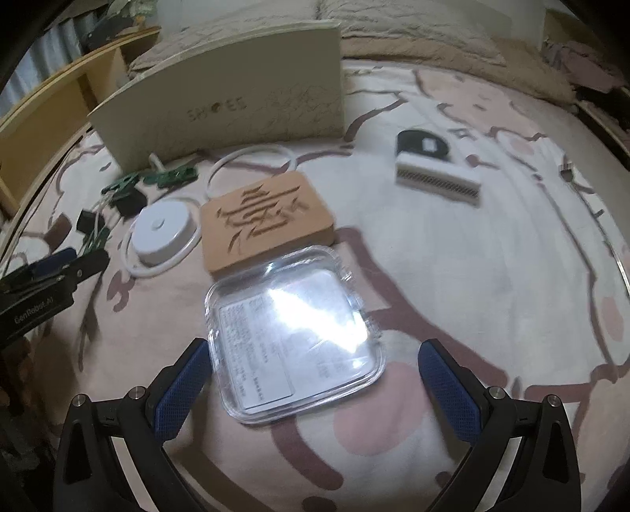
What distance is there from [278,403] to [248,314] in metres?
0.05

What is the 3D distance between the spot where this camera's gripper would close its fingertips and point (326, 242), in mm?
52

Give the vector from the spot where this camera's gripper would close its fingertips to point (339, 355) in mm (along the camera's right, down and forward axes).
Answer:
(8, 0, -28)

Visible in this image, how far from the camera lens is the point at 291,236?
0.402ft

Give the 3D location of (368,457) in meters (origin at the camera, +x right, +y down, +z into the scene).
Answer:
(0.021, 0.078, 0.078)

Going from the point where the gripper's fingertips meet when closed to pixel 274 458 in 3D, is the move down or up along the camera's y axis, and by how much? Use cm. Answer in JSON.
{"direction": "down", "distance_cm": 4.3}

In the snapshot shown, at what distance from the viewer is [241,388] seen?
3.75 inches

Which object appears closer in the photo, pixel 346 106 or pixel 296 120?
pixel 296 120

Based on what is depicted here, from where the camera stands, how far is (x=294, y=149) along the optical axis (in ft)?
0.65

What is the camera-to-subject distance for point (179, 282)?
12.9 centimetres

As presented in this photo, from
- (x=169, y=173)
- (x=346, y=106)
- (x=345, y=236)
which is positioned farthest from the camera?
(x=346, y=106)

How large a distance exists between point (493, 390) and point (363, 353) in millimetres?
58

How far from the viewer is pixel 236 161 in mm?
198

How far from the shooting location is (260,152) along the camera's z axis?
0.661ft

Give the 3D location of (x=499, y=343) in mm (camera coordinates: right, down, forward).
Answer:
(95, 38, 96)

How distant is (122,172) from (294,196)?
289mm

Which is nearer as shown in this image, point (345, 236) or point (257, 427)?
point (257, 427)

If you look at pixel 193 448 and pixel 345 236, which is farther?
pixel 345 236

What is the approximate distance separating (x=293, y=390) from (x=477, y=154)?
10.00 inches

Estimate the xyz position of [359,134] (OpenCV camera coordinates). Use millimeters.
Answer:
(41, -133, 208)

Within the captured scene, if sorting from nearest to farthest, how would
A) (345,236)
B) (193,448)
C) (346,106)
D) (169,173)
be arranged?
(193,448) → (345,236) → (169,173) → (346,106)

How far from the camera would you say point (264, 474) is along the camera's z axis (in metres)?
0.07

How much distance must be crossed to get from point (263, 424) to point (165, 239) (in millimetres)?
124

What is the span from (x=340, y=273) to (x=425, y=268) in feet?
0.16

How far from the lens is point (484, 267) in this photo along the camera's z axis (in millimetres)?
121

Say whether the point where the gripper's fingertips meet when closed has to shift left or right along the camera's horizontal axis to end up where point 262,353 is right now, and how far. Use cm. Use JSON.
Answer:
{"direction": "left", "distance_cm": 2.6}

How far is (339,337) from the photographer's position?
0.344 ft
